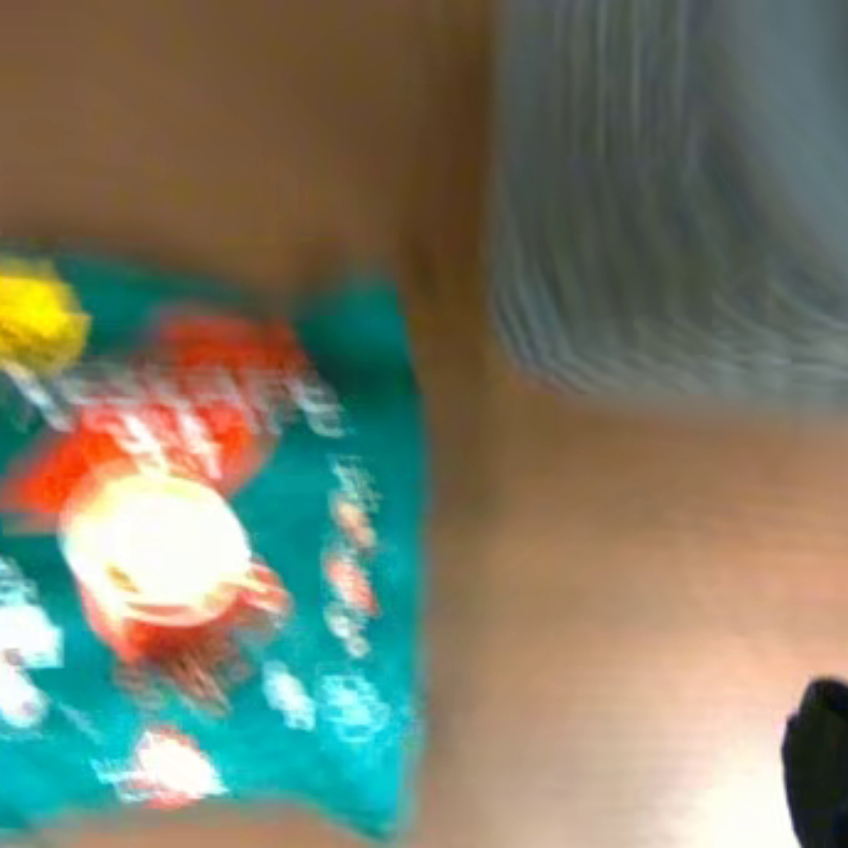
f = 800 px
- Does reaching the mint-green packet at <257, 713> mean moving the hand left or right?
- left
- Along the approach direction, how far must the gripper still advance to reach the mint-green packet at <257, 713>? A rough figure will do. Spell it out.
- fifteen centimetres
